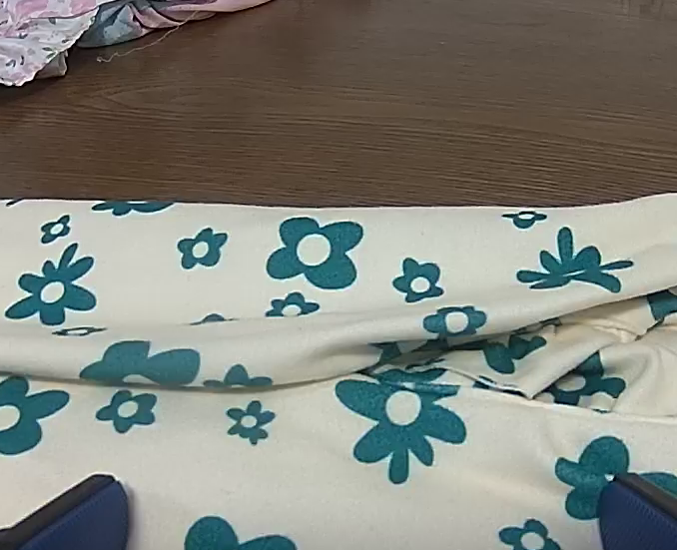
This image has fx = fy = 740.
The point at (453, 497) appears at a camera distance of 0.150m.
From the lens, the point at (156, 406) is about 0.172m away.
The straight-line distance between the point at (631, 76) and the point at (156, 406) is 0.318m.
In terms of distance to the camera, between the point at (379, 372) and the point at (320, 184) the larger belongs to the point at (320, 184).
The point at (449, 69) lies at roughly 0.380m from the camera.
The depth of the point at (346, 466) is 0.157m.
The z-distance from the camera to the point at (631, 76) is 0.375m.
